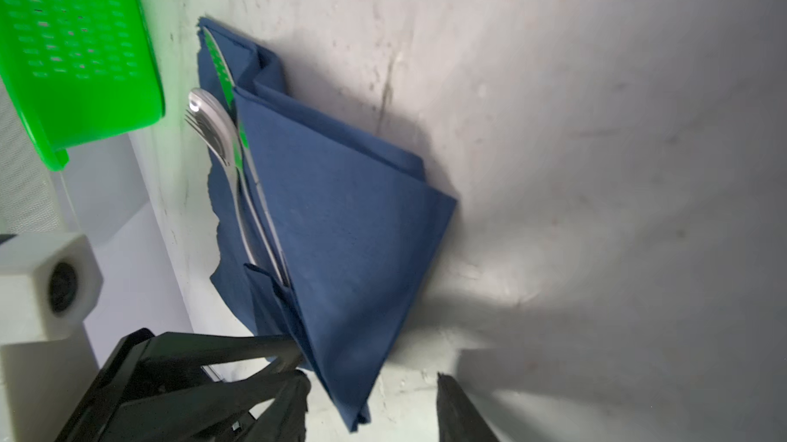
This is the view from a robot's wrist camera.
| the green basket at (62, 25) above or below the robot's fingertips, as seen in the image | above |
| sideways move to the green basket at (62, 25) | left by 23.0 centimetres |
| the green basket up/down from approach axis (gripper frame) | up by 11.6 centimetres |
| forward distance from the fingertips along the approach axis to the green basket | 20.4 centimetres |
